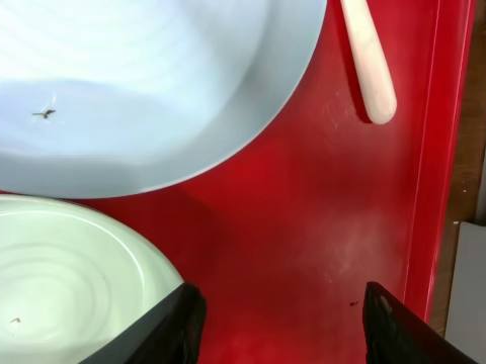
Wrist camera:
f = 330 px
How much left-right adjustment before the fingers are lined up with the plate seen at <142, 92>? Report lengths in centimetres.
Answer:
left by 5.8
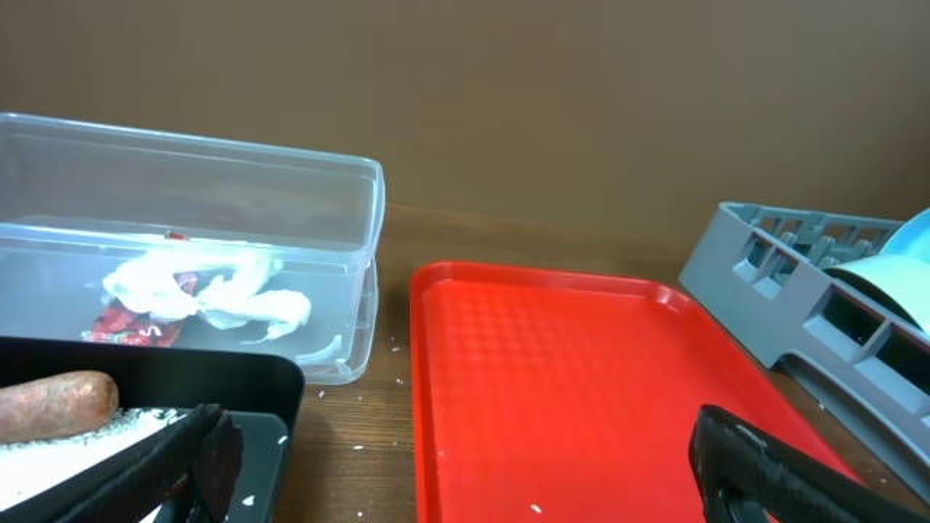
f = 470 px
How much left-right adjustment before the fingers are lined up with the black tray seen at <220, 381>? Report lengths in centimetres.
Answer:
left by 14.7
